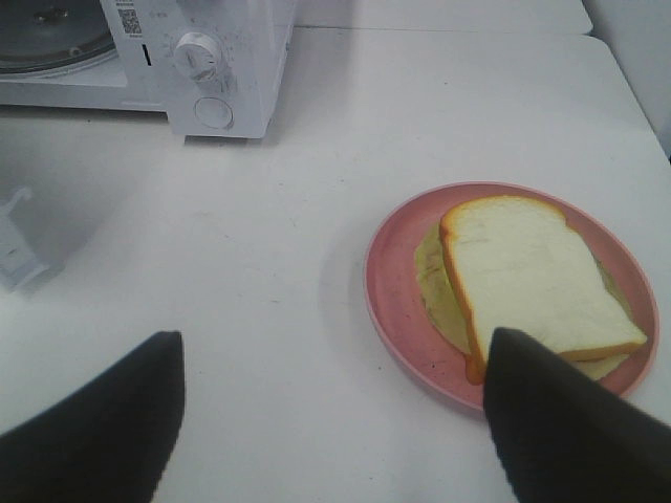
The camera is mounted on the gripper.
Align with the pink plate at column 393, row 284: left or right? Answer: Right!
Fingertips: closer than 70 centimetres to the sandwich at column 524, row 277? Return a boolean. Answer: true
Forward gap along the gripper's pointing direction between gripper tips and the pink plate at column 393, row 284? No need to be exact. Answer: 27 centimetres.
